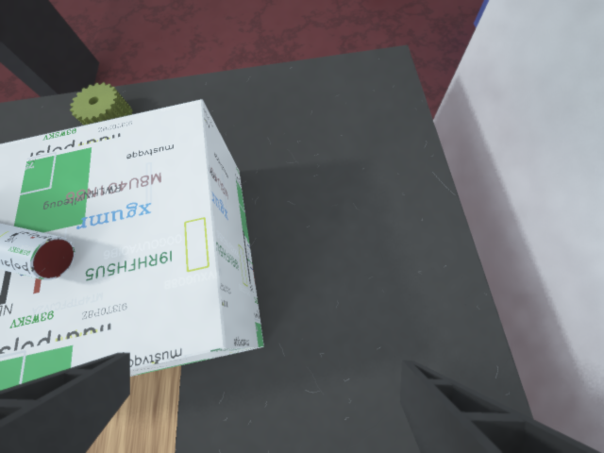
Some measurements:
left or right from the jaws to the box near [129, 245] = Left
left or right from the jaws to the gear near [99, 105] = Left
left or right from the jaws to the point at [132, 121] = Left
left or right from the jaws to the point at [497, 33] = Right
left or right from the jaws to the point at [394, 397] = Right
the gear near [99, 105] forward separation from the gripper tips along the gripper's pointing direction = 16 centimetres
